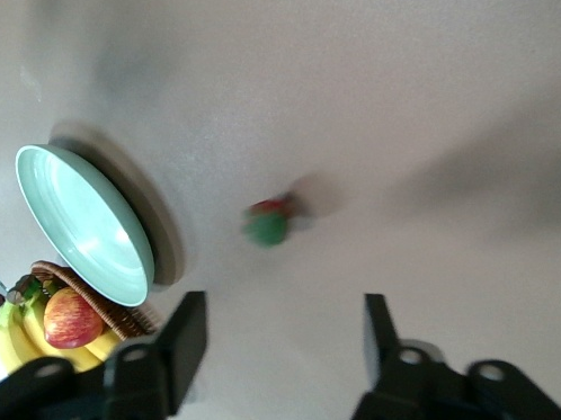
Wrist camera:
Q: The pale mint-green plate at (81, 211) within 20 cm of the fingers' ends?
A: Nope
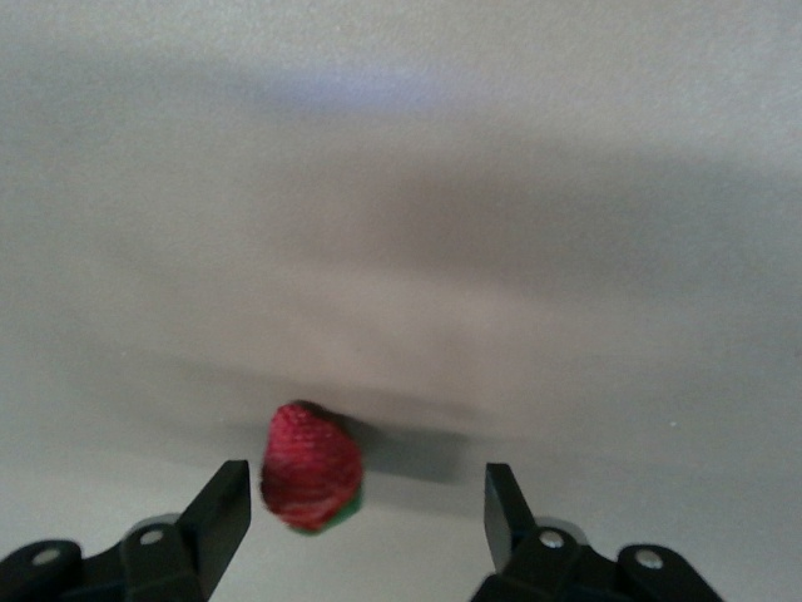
Q: The red strawberry within 5 cm of the fingers' ends?
A: Yep
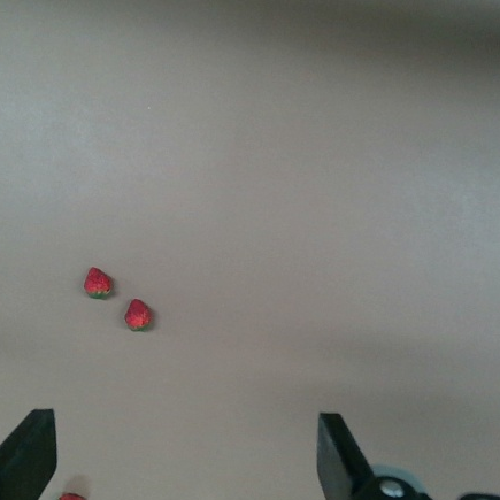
Q: The red strawberry at (98, 285) within 87 cm of the fingers' ends?
A: Yep
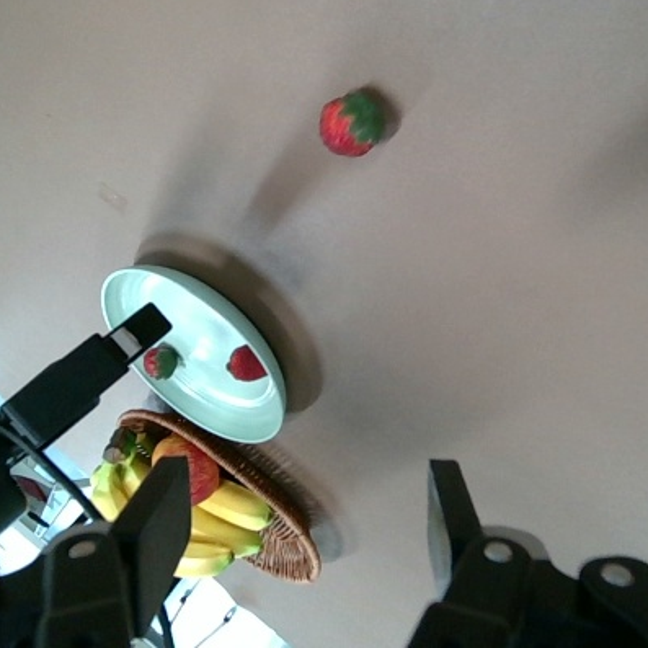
Q: The pale mint-green plate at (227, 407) within 80 cm of the fingers' ends?
A: Yep
